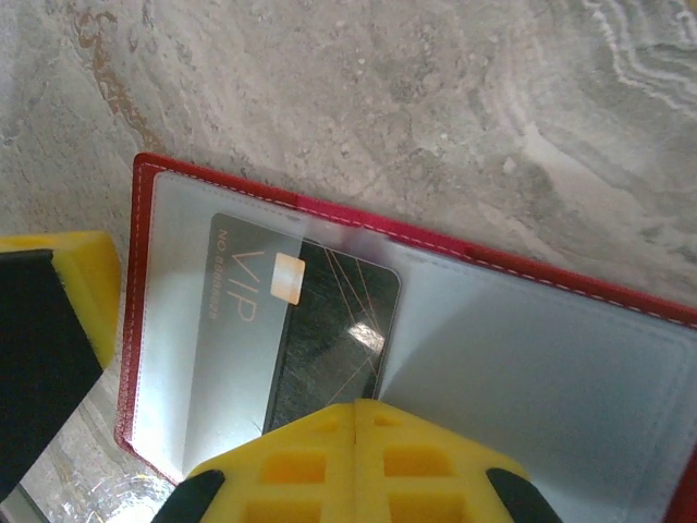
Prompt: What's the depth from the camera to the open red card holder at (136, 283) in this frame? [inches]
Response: Approximately 5.5 in.

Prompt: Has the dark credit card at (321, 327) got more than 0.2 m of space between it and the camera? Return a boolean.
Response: False

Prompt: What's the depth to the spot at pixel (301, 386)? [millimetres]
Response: Approximately 112 mm.

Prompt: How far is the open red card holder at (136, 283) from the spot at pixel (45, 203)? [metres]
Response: Approximately 0.065 m.

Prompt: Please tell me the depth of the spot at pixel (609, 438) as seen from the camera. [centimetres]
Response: Approximately 7.9 cm.

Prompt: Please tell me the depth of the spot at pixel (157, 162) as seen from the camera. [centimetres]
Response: Approximately 13.1 cm.

